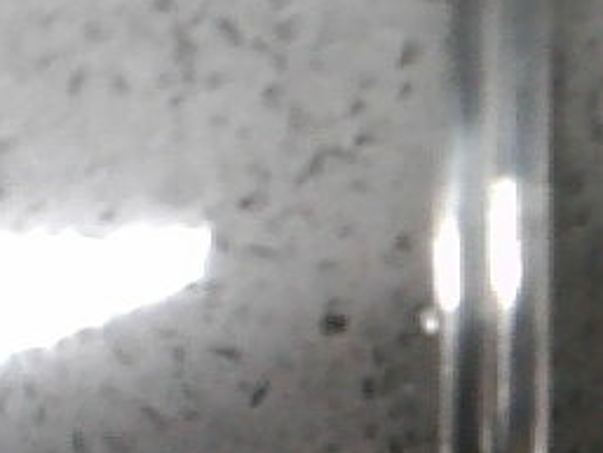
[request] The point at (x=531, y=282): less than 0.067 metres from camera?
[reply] No
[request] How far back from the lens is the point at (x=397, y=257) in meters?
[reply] 0.11 metres
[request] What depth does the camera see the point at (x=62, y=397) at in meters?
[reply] 0.12 metres
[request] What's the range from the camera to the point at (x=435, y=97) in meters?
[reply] 0.11 metres
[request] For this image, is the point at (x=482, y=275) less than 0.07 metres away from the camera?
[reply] No
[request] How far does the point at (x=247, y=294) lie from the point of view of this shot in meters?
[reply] 0.11 metres
